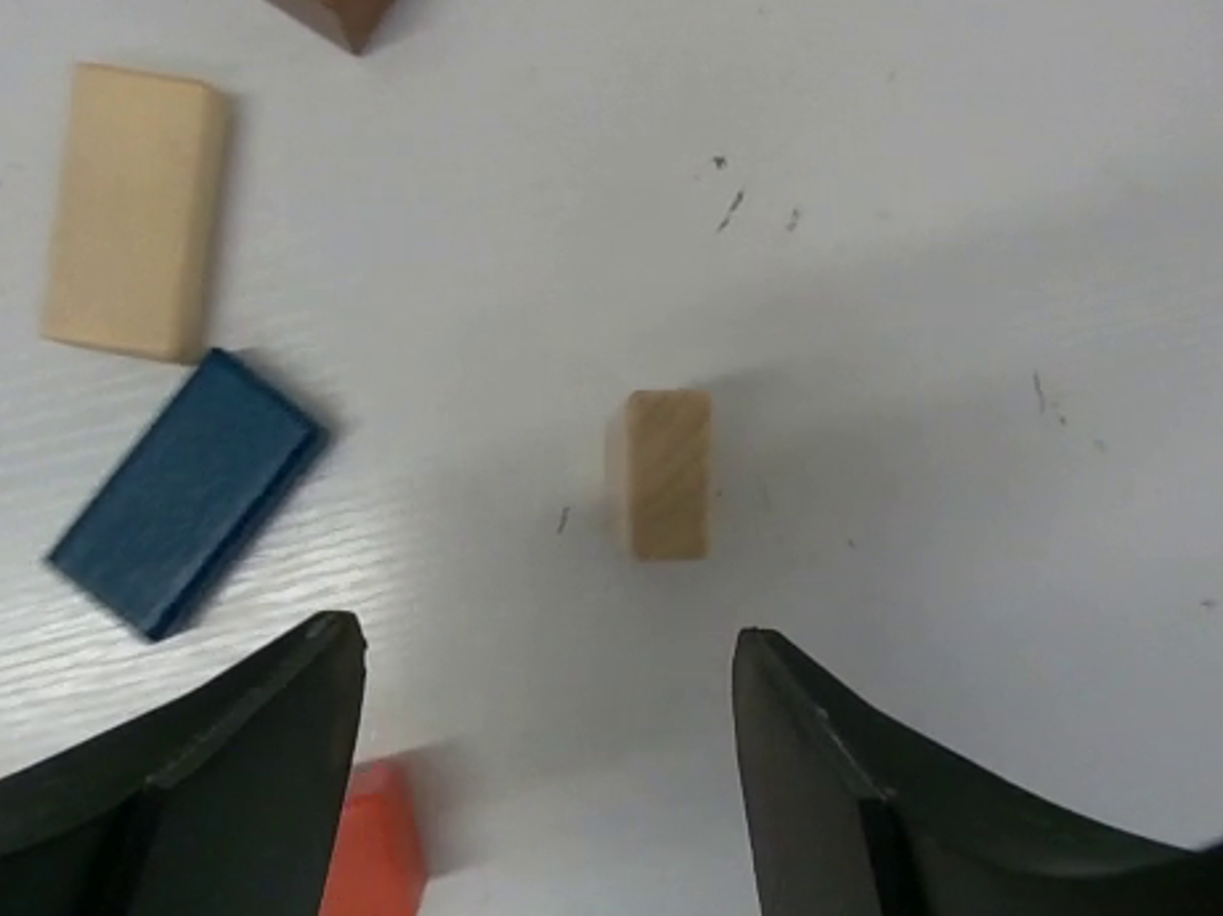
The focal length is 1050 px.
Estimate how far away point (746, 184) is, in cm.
23.9
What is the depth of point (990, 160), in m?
0.242
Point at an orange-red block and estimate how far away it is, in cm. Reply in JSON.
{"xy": [375, 888], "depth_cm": 20.9}
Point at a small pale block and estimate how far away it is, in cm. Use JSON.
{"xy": [144, 144], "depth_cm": 21.9}
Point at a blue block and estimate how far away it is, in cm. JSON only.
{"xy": [226, 450], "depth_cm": 22.2}
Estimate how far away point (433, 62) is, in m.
0.235
